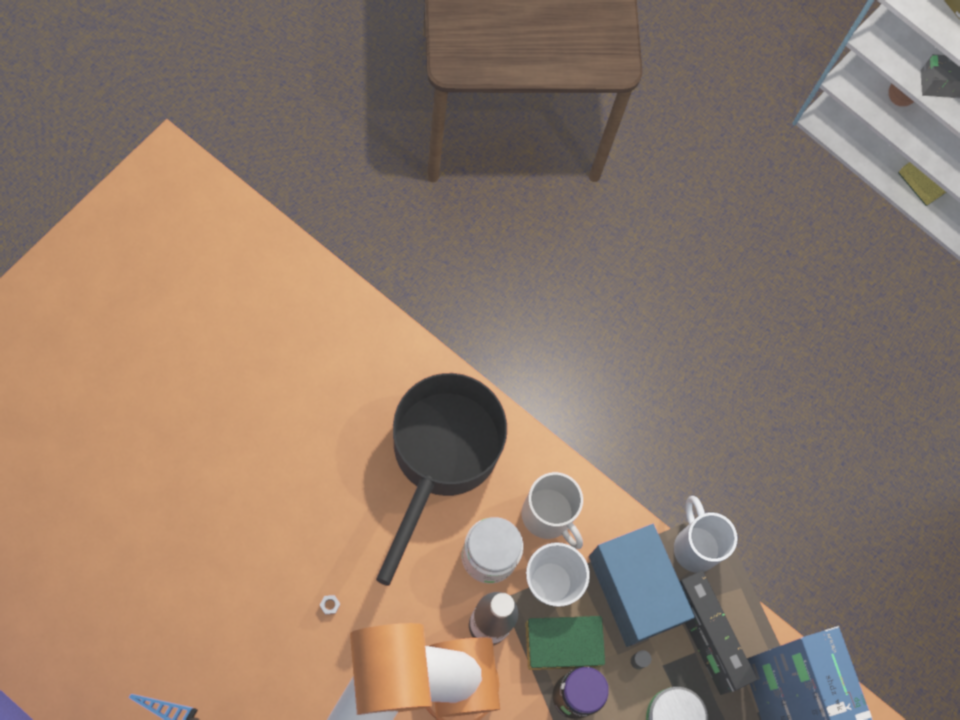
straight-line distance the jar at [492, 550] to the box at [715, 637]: 1.1 feet
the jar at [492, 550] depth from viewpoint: 6.4 feet
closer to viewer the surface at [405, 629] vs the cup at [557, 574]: The surface at [405, 629]
